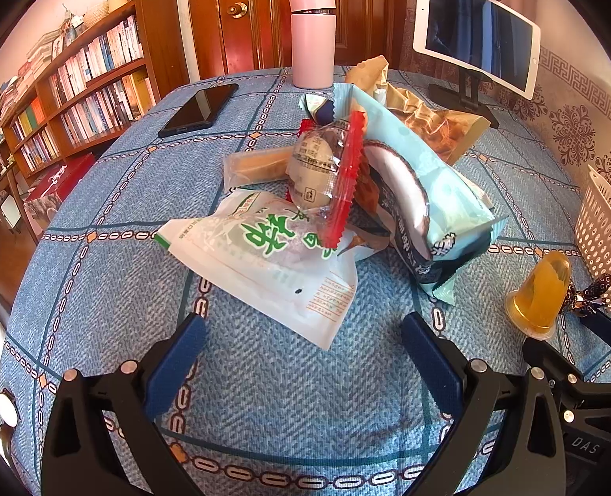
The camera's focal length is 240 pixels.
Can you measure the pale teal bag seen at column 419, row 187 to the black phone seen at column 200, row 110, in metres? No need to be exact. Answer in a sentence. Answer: The Euclidean distance from the pale teal bag seen at column 419, row 187 to the black phone seen at column 200, row 110 measures 0.30 m.
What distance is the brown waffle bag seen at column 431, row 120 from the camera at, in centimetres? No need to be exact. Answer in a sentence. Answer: The distance between the lens and the brown waffle bag seen at column 431, row 120 is 11 cm.
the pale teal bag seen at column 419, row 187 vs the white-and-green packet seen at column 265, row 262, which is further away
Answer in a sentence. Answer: Comparing the pale teal bag seen at column 419, row 187 with the white-and-green packet seen at column 265, row 262, the object at greater depth is the white-and-green packet.
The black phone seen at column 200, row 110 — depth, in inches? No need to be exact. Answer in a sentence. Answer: The depth of the black phone seen at column 200, row 110 is 10 in.
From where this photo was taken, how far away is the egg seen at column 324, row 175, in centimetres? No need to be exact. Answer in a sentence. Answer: Seen from the camera, the egg seen at column 324, row 175 lies at a depth of 10 cm.
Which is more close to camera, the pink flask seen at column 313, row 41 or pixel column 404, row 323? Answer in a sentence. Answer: Between the pink flask seen at column 313, row 41 and pixel column 404, row 323, the lens is nearest to pixel column 404, row 323.
